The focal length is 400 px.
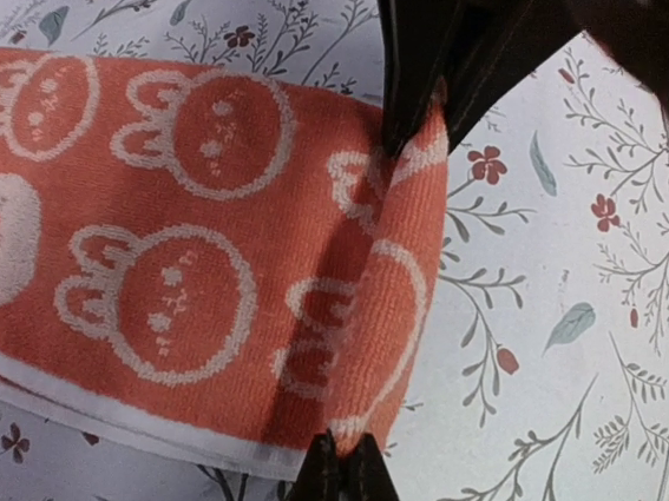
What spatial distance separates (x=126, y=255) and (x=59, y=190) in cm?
3.9

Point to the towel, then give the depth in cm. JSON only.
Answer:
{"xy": [181, 275], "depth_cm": 11.7}

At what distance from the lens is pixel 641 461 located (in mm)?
122

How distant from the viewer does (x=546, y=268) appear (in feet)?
0.469

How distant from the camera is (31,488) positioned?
101 millimetres

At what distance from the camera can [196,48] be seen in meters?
0.158

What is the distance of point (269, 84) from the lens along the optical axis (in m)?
0.136

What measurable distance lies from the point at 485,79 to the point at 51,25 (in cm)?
22.0

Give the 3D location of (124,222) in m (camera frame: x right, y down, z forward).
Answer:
(-0.068, -0.009, 0.119)

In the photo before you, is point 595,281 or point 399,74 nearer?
point 399,74

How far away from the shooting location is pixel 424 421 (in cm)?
12.3

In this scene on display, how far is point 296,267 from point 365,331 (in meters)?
0.036

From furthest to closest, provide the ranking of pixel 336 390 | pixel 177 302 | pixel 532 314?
pixel 532 314, pixel 177 302, pixel 336 390

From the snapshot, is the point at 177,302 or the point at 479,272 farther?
the point at 479,272

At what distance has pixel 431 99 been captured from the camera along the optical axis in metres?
0.107

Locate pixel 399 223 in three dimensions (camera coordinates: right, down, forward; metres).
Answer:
(0.017, -0.007, 0.105)

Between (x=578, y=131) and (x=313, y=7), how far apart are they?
14.3cm

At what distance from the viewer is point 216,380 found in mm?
109
